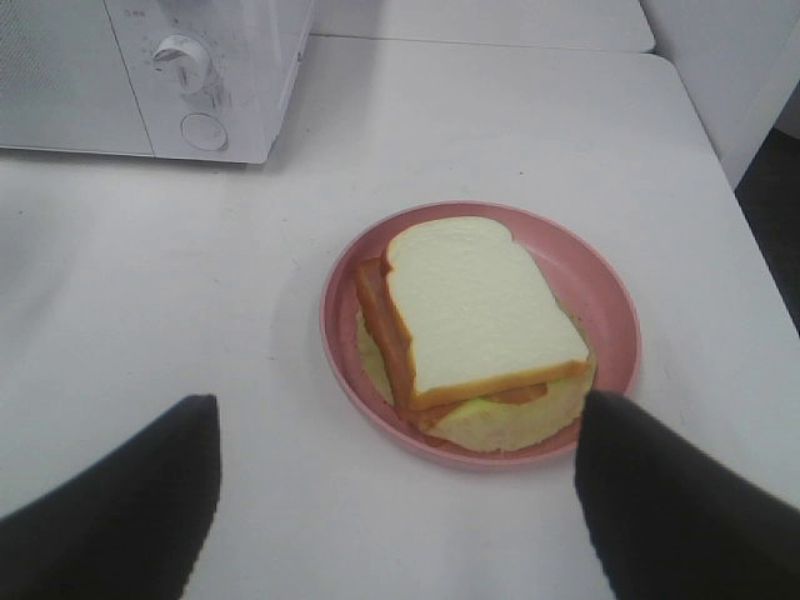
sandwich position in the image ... 480,314
